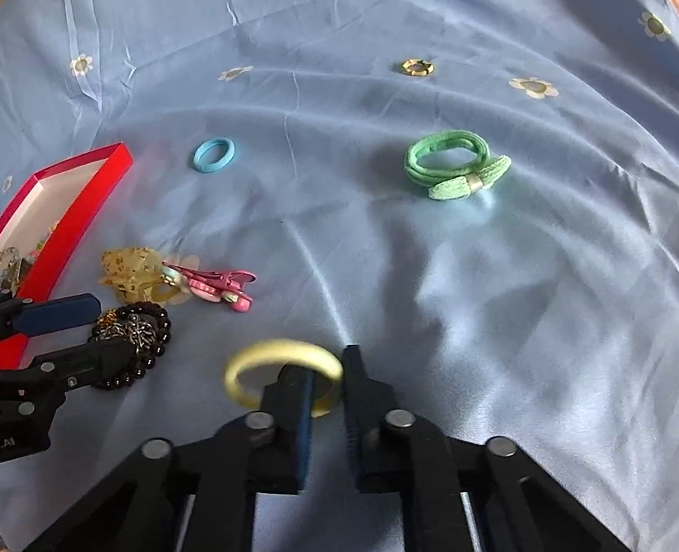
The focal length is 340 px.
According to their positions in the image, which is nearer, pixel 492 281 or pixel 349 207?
pixel 492 281

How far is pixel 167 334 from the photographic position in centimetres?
14.8

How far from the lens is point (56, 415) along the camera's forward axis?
0.409 feet

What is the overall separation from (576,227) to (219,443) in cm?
17.1

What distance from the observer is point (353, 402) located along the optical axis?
89mm

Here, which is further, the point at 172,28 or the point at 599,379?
the point at 172,28

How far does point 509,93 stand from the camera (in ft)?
0.72

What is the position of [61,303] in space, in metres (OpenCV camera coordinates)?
(-0.155, 0.017, 0.140)

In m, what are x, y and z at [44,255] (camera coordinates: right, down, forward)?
(-0.236, -0.015, 0.192)

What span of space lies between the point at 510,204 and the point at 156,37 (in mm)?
544

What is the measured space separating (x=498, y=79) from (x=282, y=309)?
26.8 centimetres

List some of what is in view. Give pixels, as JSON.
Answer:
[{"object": "yellow ring", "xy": [284, 358]}]

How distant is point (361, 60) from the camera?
11.52 inches

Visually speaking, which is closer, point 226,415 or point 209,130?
point 226,415

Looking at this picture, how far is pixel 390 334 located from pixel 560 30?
0.45 m

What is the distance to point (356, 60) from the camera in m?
0.29

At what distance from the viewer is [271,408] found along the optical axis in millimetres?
85

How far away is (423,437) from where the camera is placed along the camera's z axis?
0.234 feet
